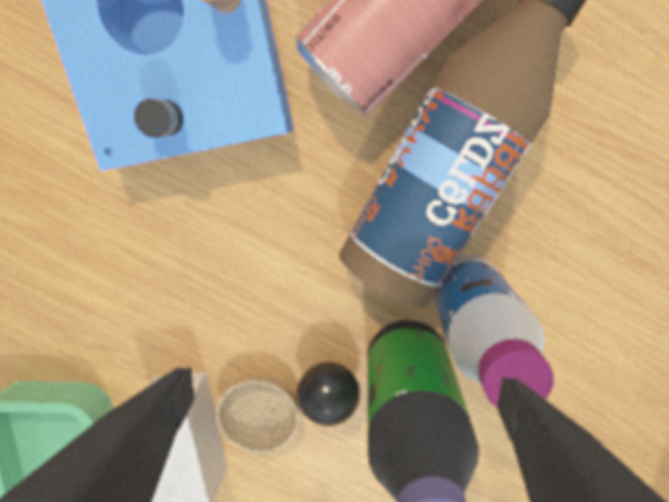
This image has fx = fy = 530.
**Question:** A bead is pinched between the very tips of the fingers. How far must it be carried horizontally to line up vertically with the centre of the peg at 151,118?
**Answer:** Approximately 126 millimetres.

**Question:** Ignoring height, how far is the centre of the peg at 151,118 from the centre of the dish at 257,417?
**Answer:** Approximately 197 millimetres.

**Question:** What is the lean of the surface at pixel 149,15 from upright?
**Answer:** Approximately 90 degrees.

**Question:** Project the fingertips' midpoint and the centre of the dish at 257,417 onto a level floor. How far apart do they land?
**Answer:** Approximately 134 millimetres.

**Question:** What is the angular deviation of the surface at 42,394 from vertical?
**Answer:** Approximately 2 degrees.

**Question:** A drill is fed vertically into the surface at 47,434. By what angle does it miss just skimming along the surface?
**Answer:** Approximately 90 degrees.

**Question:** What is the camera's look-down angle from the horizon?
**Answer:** Approximately 75 degrees.

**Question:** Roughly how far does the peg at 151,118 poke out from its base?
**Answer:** Approximately 21 millimetres.

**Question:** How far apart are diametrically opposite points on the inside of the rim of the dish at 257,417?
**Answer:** Approximately 53 millimetres.

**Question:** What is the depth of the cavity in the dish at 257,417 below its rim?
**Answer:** Approximately 15 millimetres.

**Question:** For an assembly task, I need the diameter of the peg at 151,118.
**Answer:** Approximately 18 millimetres.

